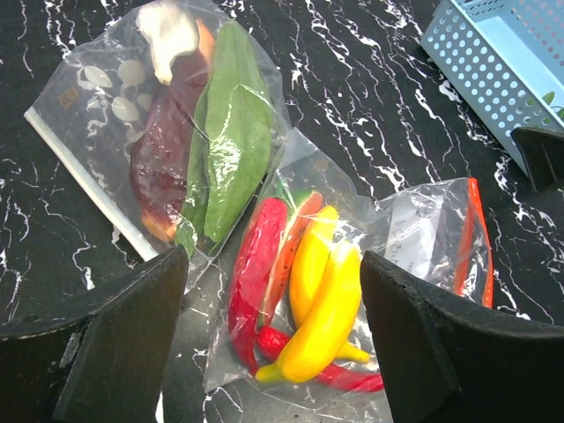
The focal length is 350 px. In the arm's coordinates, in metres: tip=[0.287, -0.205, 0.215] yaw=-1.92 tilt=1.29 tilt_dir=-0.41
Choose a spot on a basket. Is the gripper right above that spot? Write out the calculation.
Basket: pixel (502, 83)
Where the gripper would land: (241, 303)
Gap right in the image ≈ 0.322 m
Gap up in the image ≈ 0.285 m
Image right, in the arm's axes = (cos(yaw), sin(yaw)) = (cos(-1.92), sin(-1.92)) = (-0.342, -0.940)
Image up, in the arm's axes = (-sin(yaw), cos(yaw)) = (0.940, -0.342)
Move = gap right × image right + gap up × image up = 0.322 × (-0.342, -0.940) + 0.285 × (0.940, -0.342) = (0.158, -0.400) m
New position = tip + move = (0.287, -0.205) + (0.158, -0.400) = (0.445, -0.605) m
Length of the move = √(0.158² + (-0.400)²) = 0.430 m
Lined up (within 0.02 m)? 0.430 ≥ 0.02, so no
